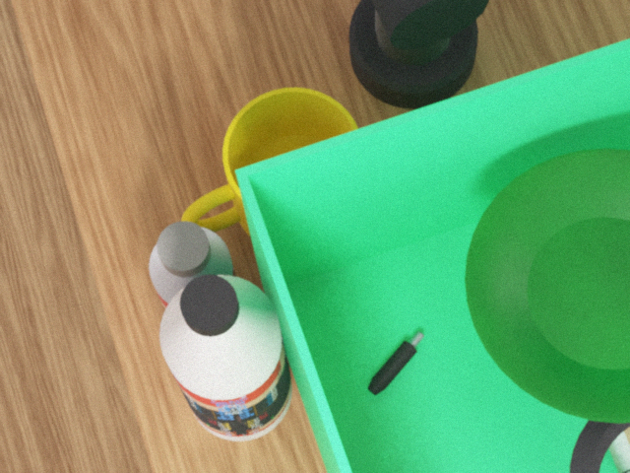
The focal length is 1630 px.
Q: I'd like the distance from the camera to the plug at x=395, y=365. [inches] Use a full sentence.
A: The plug at x=395, y=365 appears at a camera distance of 40.4 inches.
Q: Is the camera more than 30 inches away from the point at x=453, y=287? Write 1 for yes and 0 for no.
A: 1
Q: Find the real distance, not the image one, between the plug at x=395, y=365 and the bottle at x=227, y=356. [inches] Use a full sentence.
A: The vector from the plug at x=395, y=365 to the bottle at x=227, y=356 has a length of 7.2 inches.
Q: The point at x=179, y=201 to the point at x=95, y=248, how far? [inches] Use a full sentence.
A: The actual distance between the point at x=179, y=201 and the point at x=95, y=248 is close to 2.5 inches.
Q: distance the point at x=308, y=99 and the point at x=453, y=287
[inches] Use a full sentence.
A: A string stretched from the point at x=308, y=99 to the point at x=453, y=287 would measure 6.0 inches.
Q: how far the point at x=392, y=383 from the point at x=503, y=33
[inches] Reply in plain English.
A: Straight-line distance, the point at x=392, y=383 to the point at x=503, y=33: 10.1 inches.
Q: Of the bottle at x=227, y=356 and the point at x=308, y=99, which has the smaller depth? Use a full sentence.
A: Comparing how far the bottle at x=227, y=356 and the point at x=308, y=99 are from the camera, the nearer is the bottle at x=227, y=356.
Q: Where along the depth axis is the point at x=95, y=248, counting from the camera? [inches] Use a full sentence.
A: In this image, the depth of the point at x=95, y=248 is roughly 42.1 inches.
